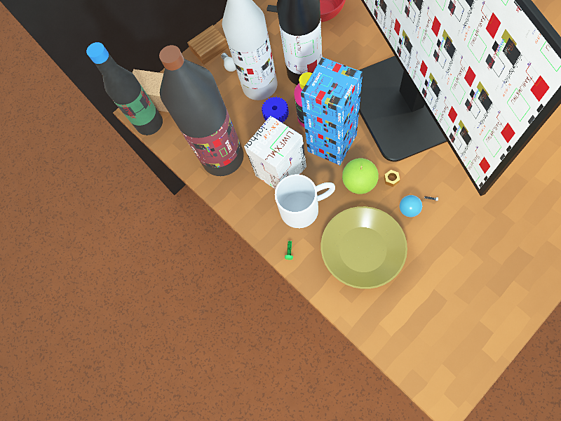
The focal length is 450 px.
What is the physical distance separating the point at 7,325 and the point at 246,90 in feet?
4.418

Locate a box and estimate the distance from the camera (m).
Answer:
(275,152), 0.758 m

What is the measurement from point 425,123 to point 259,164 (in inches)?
13.33

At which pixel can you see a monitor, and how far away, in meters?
(461, 81), 0.639 meters

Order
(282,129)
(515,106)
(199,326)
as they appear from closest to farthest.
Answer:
1. (515,106)
2. (282,129)
3. (199,326)

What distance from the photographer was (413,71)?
781mm

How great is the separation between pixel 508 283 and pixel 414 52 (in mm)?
420

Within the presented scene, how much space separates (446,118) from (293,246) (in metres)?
0.342

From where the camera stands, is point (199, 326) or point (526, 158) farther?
point (199, 326)

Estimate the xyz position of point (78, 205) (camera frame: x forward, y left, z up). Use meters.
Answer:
(1.775, 0.802, 0.018)

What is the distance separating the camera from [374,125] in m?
0.882

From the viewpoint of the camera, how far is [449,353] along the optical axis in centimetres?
73.4

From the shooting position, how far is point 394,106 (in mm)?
892

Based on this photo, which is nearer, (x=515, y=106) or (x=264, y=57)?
(x=515, y=106)

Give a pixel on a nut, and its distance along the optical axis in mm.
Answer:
(391, 174), 846 mm

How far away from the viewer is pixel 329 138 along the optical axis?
793mm

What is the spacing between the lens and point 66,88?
6.506 feet

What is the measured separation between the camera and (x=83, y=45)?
3.352 ft

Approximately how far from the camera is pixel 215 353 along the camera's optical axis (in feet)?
4.989

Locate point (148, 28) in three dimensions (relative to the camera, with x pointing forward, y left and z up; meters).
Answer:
(1.125, 0.332, 0.457)
